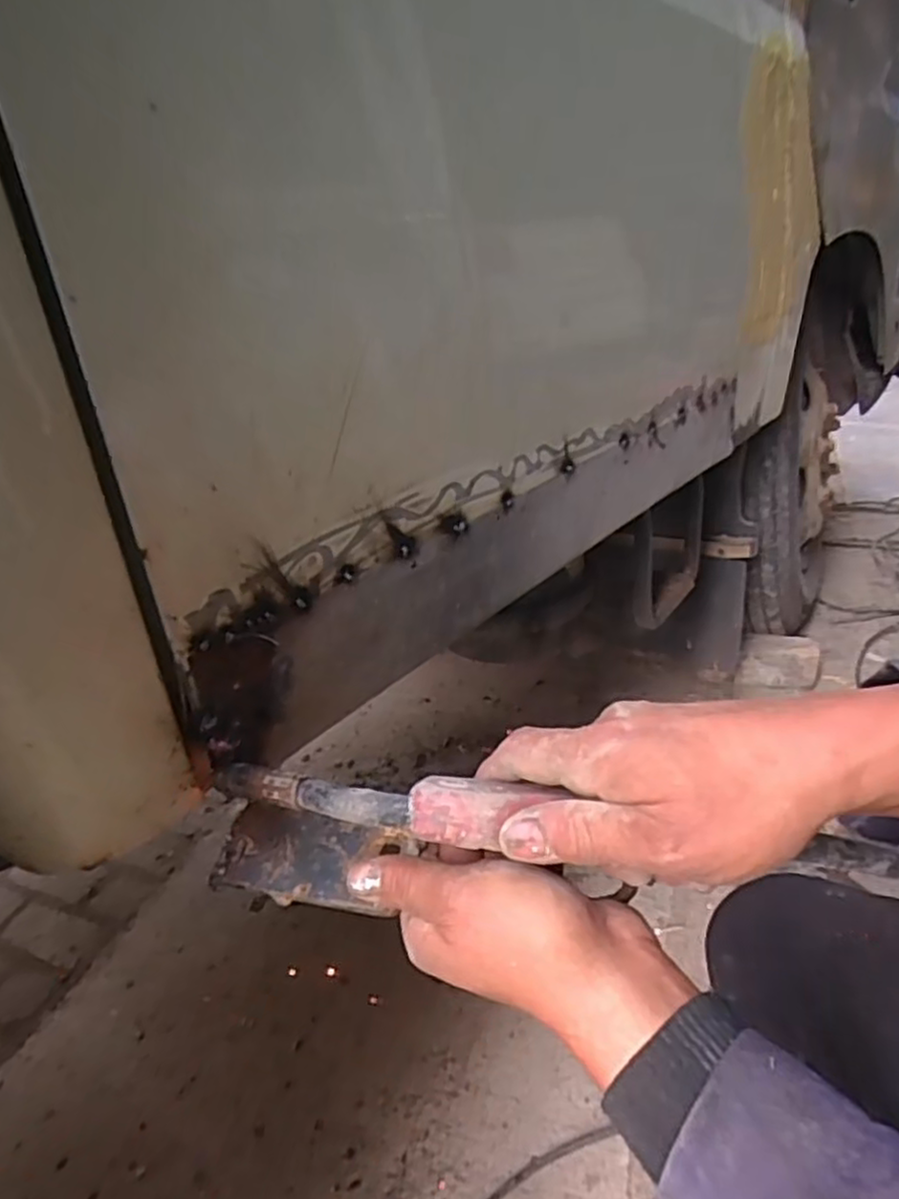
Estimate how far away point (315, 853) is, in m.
0.378
